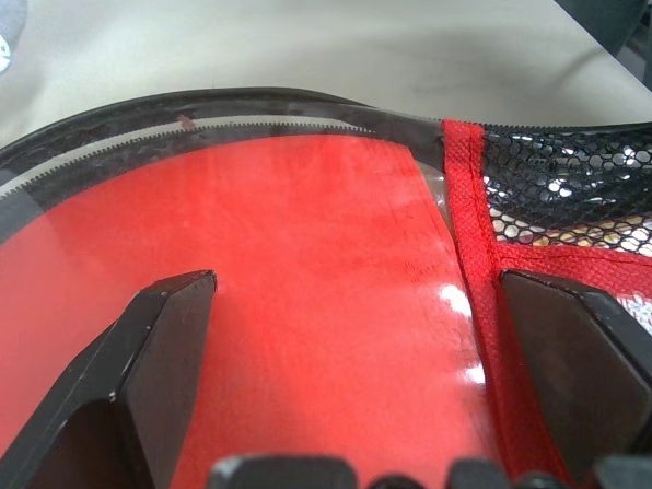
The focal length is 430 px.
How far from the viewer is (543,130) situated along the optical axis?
0.428 feet

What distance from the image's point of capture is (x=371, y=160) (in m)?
0.130

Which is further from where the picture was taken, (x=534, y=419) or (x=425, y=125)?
(x=425, y=125)

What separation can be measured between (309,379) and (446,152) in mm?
73

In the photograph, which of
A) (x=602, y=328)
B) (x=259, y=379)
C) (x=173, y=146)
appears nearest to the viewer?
(x=602, y=328)

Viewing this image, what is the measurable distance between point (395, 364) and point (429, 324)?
0.013 m

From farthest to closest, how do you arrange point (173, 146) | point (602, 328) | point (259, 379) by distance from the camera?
point (173, 146)
point (259, 379)
point (602, 328)

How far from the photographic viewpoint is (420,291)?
0.350 feet

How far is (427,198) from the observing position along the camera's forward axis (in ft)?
0.397

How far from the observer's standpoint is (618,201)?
4.68 inches

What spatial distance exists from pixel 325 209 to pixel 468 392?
6.1 centimetres

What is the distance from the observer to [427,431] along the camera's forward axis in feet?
0.294

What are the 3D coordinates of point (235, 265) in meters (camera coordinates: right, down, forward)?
(-0.024, 0.005, 0.114)

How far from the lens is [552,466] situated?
0.080 metres

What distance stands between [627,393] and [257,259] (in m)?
0.083

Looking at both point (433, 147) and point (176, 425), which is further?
point (433, 147)

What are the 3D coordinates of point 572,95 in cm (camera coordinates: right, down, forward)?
(10.0, -6.0, 17.4)

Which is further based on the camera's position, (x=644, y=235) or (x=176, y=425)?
(x=644, y=235)

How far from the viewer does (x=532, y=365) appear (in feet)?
0.288

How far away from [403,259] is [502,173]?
0.129 feet

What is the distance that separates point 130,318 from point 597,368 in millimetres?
76

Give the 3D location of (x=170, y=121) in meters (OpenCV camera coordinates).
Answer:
(-0.053, -0.042, 0.149)

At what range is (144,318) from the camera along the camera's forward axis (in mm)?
70
